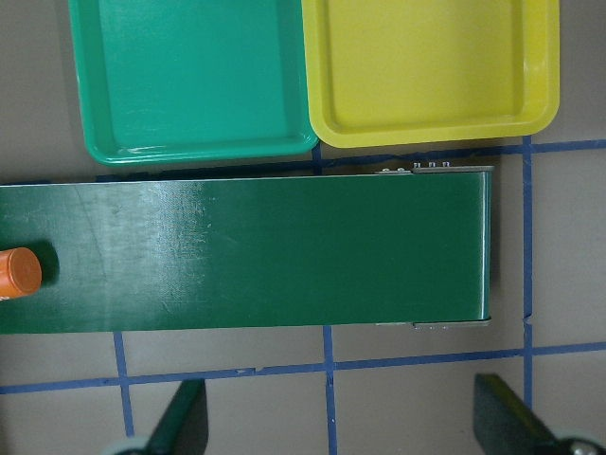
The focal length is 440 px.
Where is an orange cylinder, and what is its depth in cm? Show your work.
Pixel: (20, 264)
Edge pixels: (20, 247), (20, 296)
Apparent span = 296 - 247 = 49 px
Real span: about 4.6 cm
Distance from the camera = focal length * real span / apparent span = 440 * 4.6 / 49 = 41.3 cm
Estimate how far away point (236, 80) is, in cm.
48.3
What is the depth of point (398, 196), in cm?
43.0
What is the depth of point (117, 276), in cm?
43.7
